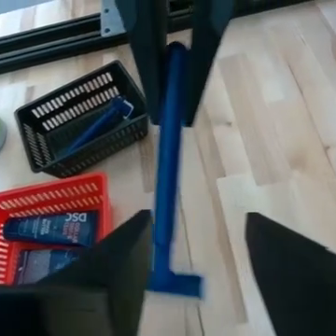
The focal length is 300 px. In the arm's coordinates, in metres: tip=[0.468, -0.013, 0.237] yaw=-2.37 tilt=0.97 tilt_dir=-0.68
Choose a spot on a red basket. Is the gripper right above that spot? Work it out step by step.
Red basket: pixel (39, 245)
Spot straight below the gripper: (222, 320)
Offset right in the image ~ -0.201 m
Offset up in the image ~ 0.081 m
Image right, in the arm's axes = (cos(yaw), sin(yaw)) = (cos(-2.37), sin(-2.37)) = (-0.717, -0.697)
Image up, in the arm's axes = (-sin(yaw), cos(yaw)) = (0.697, -0.717)
Move = offset right * image right + offset up * image up = -0.201 * (-0.717, -0.697) + 0.081 * (0.697, -0.717) = (0.201, 0.082) m
Goal = tip + move = (0.468, -0.013) + (0.201, 0.082) = (0.669, 0.069) m
Distance to move = sqrt(0.201**2 + 0.082**2) = 0.217 m
Lined up (within 0.02 m)? 0.217 >= 0.02, so no
